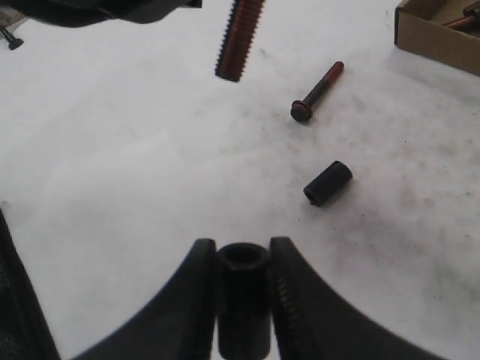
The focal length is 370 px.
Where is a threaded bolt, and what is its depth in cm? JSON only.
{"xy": [240, 38], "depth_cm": 11.6}
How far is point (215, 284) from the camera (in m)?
0.106
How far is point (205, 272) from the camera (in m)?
0.093
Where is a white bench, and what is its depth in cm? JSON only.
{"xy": [113, 172], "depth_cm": 35.8}
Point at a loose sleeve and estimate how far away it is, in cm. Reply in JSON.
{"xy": [328, 184], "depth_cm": 27.0}
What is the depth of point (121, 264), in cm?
29.7
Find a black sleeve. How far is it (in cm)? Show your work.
Position in the image: (244, 296)
Endpoints: (220, 301), (269, 301)
Size in pixels = 269 - 220 = 49 px
True size ≈ 1.4 cm
Distance = focal length × true size / size in pixels = 370 × 1.4 / 49 = 10.6 cm
